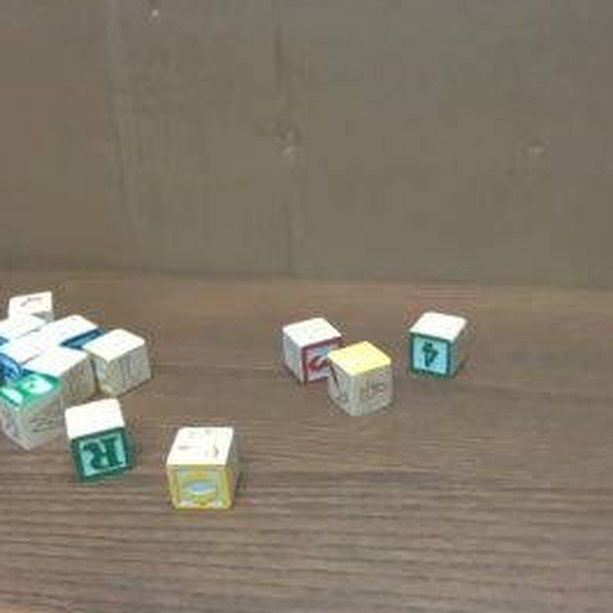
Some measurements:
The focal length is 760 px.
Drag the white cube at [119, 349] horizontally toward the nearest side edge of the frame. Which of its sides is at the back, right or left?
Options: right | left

right

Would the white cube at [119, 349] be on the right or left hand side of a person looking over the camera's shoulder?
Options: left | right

left

